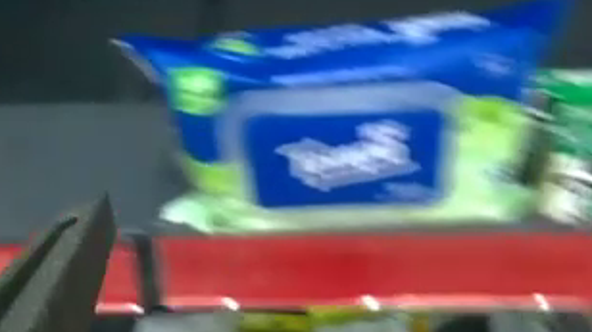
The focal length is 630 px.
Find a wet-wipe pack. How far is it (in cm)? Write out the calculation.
Location: (354, 114)
Endpoints: (342, 26), (360, 207)
Size in pixels = sqrt((360 - 342)^2 + (207 - 26)^2) = 182 px
Actual size ≈ 9.4 cm
Depth = focal length * actual size / size in pixels = 630 * 9.4 / 182 = 32.5 cm
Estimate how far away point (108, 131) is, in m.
0.429
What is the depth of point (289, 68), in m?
0.294
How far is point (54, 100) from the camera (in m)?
0.461
